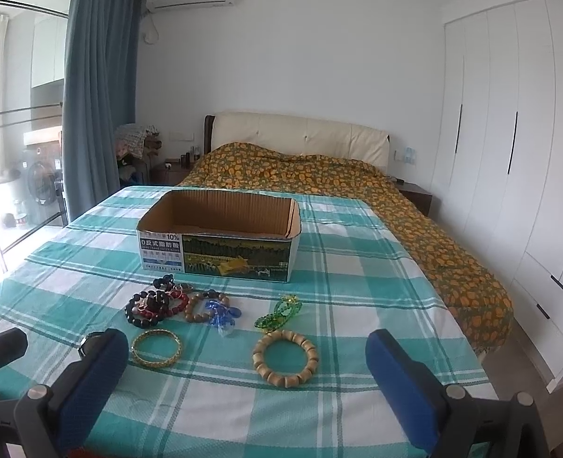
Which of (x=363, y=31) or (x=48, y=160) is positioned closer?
(x=48, y=160)

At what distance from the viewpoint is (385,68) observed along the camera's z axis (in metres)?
2.40

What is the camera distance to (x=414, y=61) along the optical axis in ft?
7.68

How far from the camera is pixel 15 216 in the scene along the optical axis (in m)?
2.07

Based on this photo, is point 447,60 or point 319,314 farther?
point 447,60

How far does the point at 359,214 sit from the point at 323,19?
237.0 centimetres

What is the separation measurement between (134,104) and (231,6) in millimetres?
1407

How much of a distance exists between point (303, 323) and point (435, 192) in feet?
9.51

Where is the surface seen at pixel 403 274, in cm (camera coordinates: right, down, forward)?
(25.9, 9.1, 56.5)

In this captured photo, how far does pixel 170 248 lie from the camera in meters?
0.47

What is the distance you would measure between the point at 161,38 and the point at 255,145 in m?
1.51

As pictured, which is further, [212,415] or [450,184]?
[450,184]

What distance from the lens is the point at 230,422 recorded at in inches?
9.73

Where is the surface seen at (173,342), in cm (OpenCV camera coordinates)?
(-14.2, 15.1, 34.2)

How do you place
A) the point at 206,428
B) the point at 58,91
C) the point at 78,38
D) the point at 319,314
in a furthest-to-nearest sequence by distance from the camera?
the point at 58,91
the point at 78,38
the point at 319,314
the point at 206,428

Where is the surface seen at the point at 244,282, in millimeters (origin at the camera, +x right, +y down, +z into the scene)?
(-63, 93, 494)

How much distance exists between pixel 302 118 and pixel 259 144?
471 mm

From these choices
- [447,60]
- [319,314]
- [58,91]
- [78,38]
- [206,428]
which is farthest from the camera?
[447,60]

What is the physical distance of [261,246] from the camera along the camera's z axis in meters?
0.47

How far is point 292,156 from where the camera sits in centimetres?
250.3

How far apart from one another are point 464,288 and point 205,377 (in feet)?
3.82

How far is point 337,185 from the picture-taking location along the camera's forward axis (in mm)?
2293

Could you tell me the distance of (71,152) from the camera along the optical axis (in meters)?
1.56
